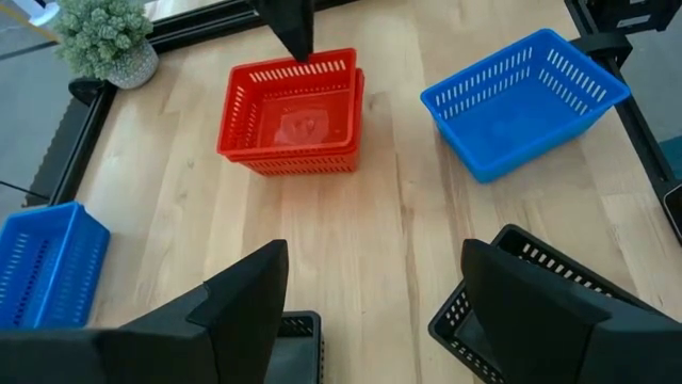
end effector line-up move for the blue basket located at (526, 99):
Right 7.7 inches, up 1.0 inches
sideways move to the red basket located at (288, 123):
Left 3.4 inches
